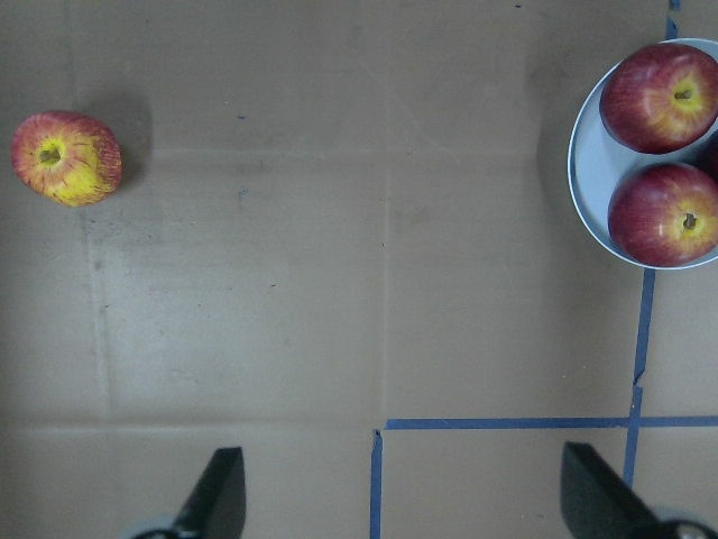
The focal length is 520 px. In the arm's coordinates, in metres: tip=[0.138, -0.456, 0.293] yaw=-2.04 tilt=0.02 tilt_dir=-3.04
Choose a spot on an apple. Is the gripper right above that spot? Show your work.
Apple: pixel (65, 152)
Going straight down, the gripper lands at: (372, 299)
Gap right in the picture ≈ -0.217 m
Gap up in the picture ≈ 0.122 m
Picture right, in the arm's axes = (cos(yaw), sin(yaw)) = (cos(-2.04), sin(-2.04)) = (-0.452, -0.892)
Picture up, in the arm's axes = (-sin(yaw), cos(yaw)) = (0.892, -0.452)
Move = gap right × picture right + gap up × picture up = -0.217 × (-0.452, -0.892) + 0.122 × (0.892, -0.452) = (0.207, 0.138) m
Target = tip + move = (0.138, -0.456) + (0.207, 0.138) = (0.345, -0.318) m
Length of the move = √(0.207² + 0.138²) = 0.249 m
Lined up (within 0.02 m)? 0.249 ≥ 0.02, so no
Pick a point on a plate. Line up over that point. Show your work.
Plate: pixel (599, 162)
Going straight down, the gripper lands at: (372, 299)
Gap right in the picture ≈ 0.190 m
Gap up in the picture ≈ 0.113 m
Picture right, in the arm's axes = (cos(yaw), sin(yaw)) = (cos(-2.04), sin(-2.04)) = (-0.452, -0.892)
Picture up, in the arm's axes = (-sin(yaw), cos(yaw)) = (0.892, -0.452)
Move = gap right × picture right + gap up × picture up = 0.190 × (-0.452, -0.892) + 0.113 × (0.892, -0.452) = (0.015, -0.221) m
Target = tip + move = (0.138, -0.456) + (0.015, -0.221) = (0.153, -0.677) m
Length of the move = √(0.015² + (-0.221)²) = 0.222 m
Lined up already (within 0.02 m)? 0.222 ≥ 0.02, so no
